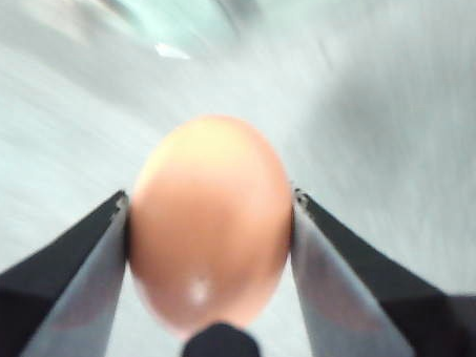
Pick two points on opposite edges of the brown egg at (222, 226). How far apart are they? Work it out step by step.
True span: about 4.0 cm
Edge pixels: (129, 226), (290, 226)
Span in the image = 290 - 129 = 161 px
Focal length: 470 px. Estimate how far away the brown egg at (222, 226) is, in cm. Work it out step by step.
Depth = focal length * true span / span in the image = 470 * 4.0 / 161 = 11.7 cm
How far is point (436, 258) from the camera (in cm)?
23.2
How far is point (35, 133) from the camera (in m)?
0.266
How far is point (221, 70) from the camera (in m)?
0.254
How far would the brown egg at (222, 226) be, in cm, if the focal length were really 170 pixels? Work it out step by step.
Depth = focal length * true span / span in the image = 170 * 4.0 / 161 = 4.2 cm
